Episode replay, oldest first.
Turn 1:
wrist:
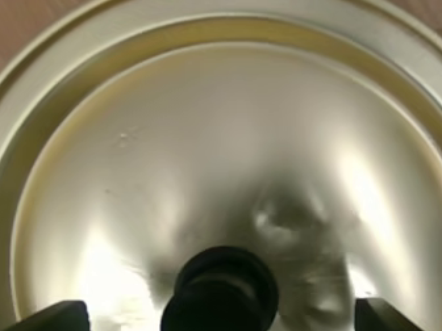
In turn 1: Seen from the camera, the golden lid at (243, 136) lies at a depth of 142 mm.
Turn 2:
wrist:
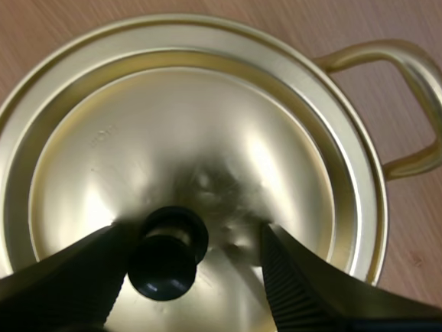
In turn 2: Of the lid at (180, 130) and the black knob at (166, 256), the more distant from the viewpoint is the lid.
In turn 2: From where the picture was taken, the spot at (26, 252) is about 128 mm away.
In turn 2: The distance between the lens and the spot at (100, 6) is 177 mm.
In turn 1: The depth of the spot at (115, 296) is 149 mm.
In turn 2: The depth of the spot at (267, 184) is 125 mm.
